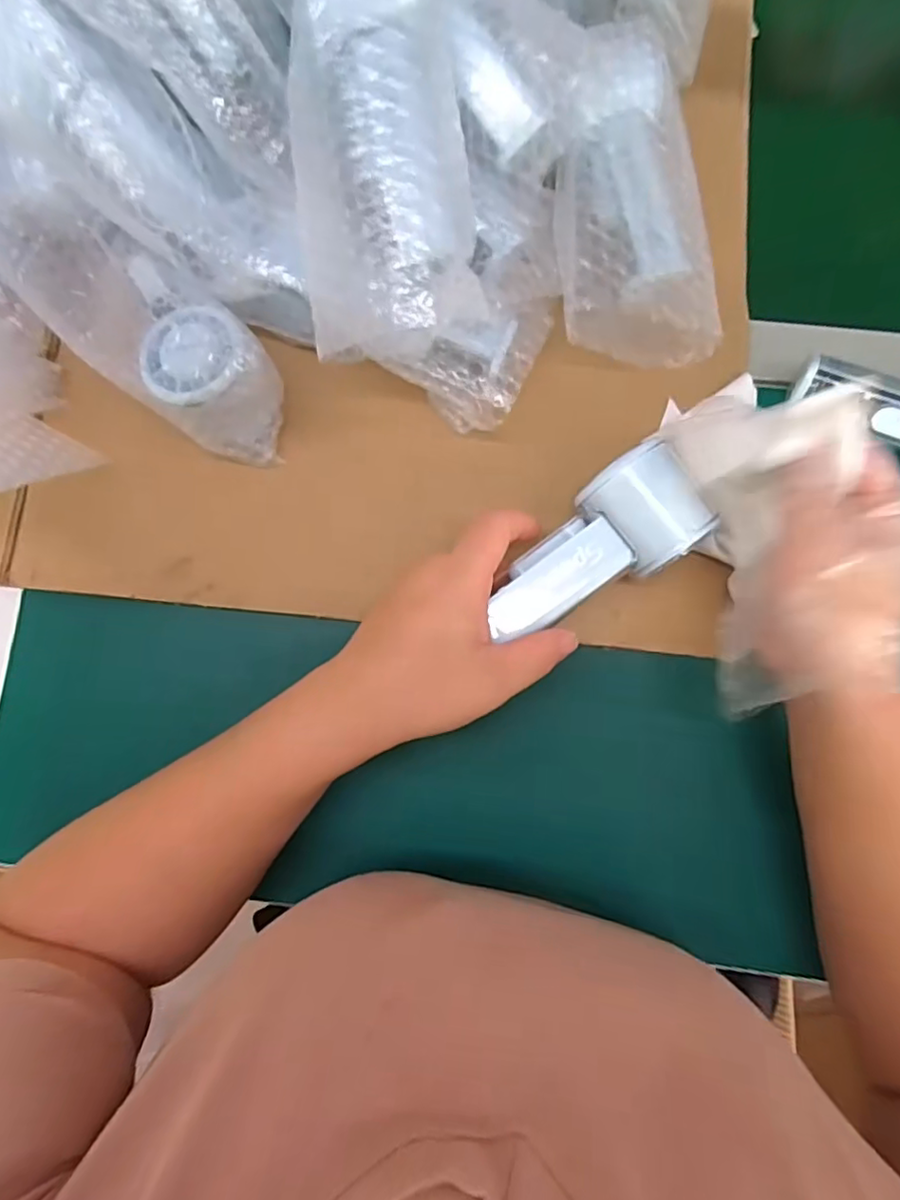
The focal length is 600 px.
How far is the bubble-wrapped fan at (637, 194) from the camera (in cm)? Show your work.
Edge pixels: (604, 23), (650, 367)
Real span ≈ 20.1 cm
Span in the image = √((650 − 604)² + (367 − 23)²) = 347 px
Depth = focal length × real span / span in the image = 600 × 20.1 / 347 = 34.8 cm
